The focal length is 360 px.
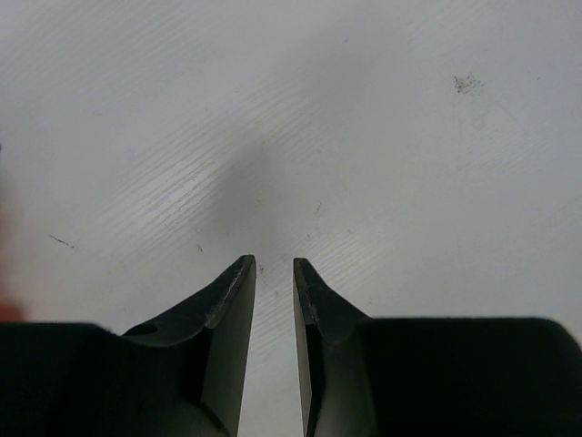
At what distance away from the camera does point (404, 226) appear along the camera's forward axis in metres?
0.261

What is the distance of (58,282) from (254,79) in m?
0.189

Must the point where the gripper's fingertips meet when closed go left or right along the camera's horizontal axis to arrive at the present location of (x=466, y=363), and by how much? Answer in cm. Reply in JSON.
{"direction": "right", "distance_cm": 2.2}

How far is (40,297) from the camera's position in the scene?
0.239m

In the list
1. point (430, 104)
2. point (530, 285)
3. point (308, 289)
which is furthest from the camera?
point (530, 285)

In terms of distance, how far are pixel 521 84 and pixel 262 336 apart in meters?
0.262

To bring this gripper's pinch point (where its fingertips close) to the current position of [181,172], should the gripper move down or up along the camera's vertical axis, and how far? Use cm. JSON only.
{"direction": "up", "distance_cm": 5.1}

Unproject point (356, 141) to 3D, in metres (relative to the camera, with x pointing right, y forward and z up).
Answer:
(0.047, 0.246, 0.057)

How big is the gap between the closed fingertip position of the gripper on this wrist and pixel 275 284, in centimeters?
11.1

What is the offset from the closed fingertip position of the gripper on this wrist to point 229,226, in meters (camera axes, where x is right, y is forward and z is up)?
(-0.034, 0.097, 0.016)

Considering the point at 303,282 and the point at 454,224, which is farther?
the point at 454,224

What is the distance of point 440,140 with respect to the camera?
253 millimetres

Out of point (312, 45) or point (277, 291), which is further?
point (277, 291)

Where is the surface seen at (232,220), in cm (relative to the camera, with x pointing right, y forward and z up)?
(-3.8, 24.6, 0.3)

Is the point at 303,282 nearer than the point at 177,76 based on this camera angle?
Yes

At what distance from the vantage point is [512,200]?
0.268m

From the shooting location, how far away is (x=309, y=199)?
9.81 inches

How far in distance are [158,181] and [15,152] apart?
89mm

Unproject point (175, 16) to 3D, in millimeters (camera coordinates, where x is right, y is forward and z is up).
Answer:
(-69, 219, 129)

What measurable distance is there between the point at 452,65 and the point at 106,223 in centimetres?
26.0

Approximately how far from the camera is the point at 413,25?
23.6 cm

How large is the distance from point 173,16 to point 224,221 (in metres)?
0.133

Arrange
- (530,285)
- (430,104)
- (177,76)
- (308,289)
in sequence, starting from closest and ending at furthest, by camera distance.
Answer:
(308,289)
(177,76)
(430,104)
(530,285)

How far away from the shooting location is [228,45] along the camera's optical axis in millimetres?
225

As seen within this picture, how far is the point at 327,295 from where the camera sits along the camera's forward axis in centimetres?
10.0

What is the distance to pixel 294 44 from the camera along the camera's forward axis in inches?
9.04

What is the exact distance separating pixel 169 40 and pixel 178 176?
0.277 feet
